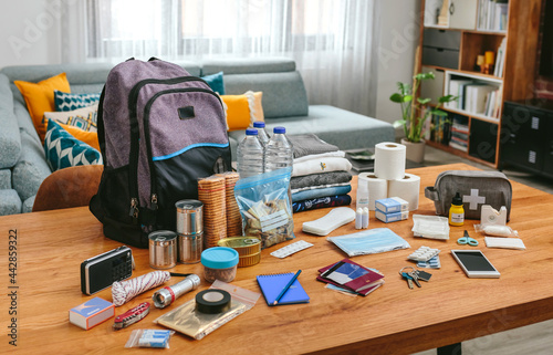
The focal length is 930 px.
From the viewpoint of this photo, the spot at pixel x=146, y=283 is 180.9 centimeters away.
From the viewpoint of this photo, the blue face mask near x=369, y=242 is 203.2 centimeters away.
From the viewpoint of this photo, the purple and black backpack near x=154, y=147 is 194.4 centimeters away.
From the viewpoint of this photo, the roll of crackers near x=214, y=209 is 194.0 centimeters away.
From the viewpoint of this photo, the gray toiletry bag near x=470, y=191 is 218.5 centimeters away.
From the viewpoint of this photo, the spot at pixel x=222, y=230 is 195.9 centimeters away.
